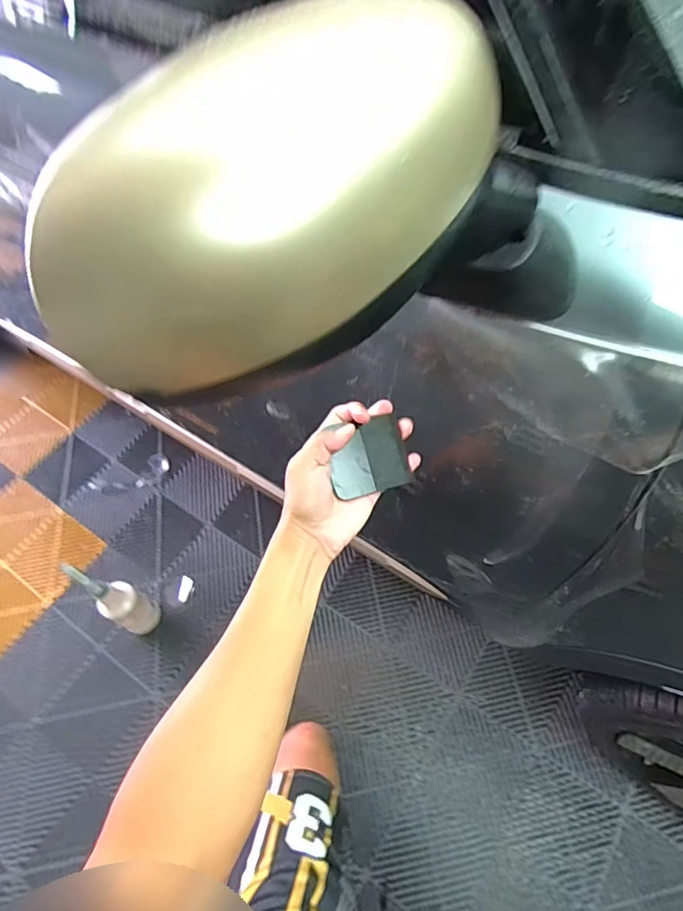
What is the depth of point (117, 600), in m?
1.178
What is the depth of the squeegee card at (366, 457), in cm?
43.6
